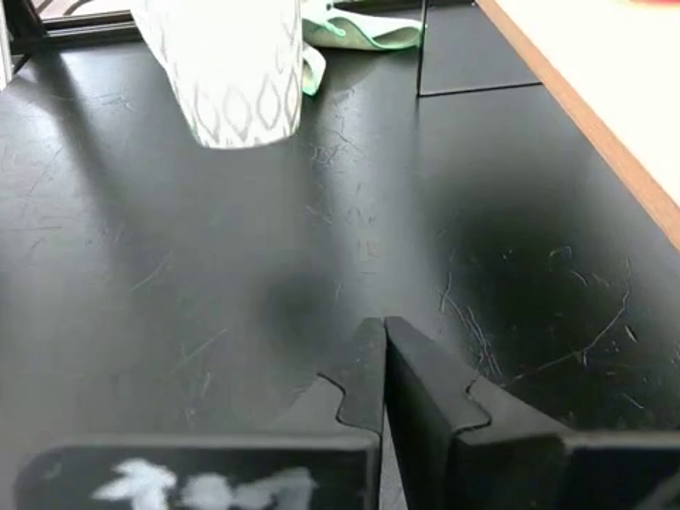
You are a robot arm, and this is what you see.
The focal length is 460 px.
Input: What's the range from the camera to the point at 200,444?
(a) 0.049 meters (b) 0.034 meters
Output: b
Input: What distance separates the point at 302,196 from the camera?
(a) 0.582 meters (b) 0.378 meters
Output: b
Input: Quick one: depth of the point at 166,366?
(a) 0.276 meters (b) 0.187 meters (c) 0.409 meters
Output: a
